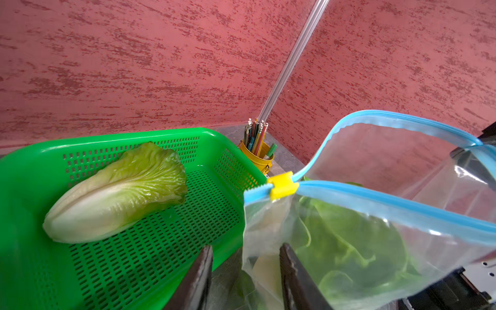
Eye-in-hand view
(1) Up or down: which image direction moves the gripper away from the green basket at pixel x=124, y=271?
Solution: Up.
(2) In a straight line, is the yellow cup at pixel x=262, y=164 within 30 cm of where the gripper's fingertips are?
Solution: No.
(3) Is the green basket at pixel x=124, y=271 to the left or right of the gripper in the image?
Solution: Left.
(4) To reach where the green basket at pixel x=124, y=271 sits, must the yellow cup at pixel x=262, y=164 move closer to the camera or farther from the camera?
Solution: Closer.
